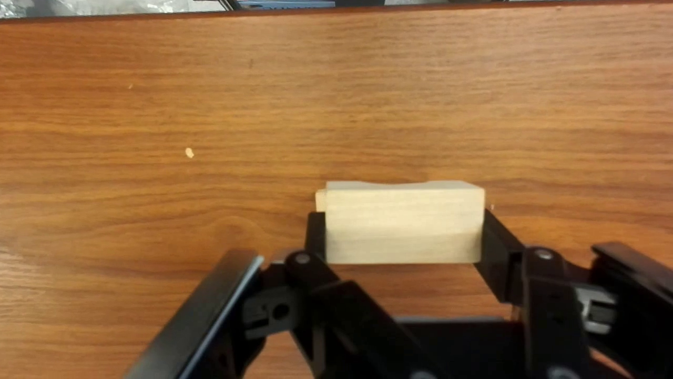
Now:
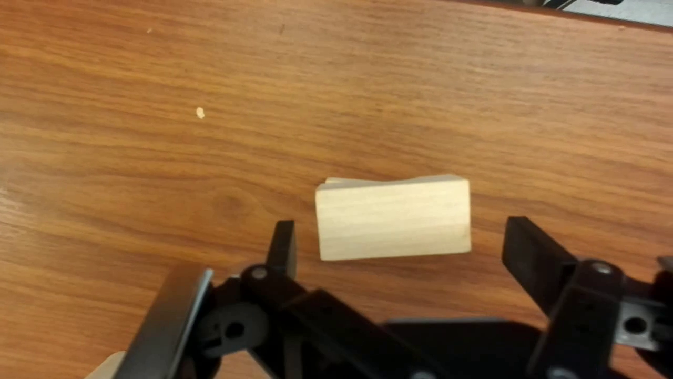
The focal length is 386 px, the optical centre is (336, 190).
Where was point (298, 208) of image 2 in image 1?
[294, 225]
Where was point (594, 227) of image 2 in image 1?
[572, 193]
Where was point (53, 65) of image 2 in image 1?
[48, 132]
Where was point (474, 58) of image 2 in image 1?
[431, 59]
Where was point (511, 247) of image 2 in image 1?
on the gripper
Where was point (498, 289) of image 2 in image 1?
hidden
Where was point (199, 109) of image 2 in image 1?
[187, 150]
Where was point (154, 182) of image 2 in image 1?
[157, 224]
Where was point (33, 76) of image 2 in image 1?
[31, 146]
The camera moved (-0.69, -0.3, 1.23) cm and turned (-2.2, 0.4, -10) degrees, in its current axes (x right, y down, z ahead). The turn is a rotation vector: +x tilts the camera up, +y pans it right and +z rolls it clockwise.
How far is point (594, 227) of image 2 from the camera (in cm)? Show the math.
Match in image 1: (572, 193)
Lens distortion: small
Without the rotation = (572, 193) rotated by (2.2, -0.4, 10) degrees = (565, 219)
Shift in x = 565 - 594 = -29 px
Pixels from centre = 565 - 336 = 229 px
Depth = (focal length * move right - pixels from centre * move ahead) / shift = (386 * (-0.69) - 229 * 1.23) / (-29) = (-266.34 - 281.67) / (-29) = -548.01 / (-29) = 18.9 cm
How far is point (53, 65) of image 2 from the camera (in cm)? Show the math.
Match in image 1: (48, 132)
Lens distortion: small
Without the rotation = (48, 132) rotated by (2.2, -0.4, 10) degrees = (57, 66)
Shift in x = 57 - 53 = 4 px, too small to triangulate
Depth by eye ~ 20.3 cm
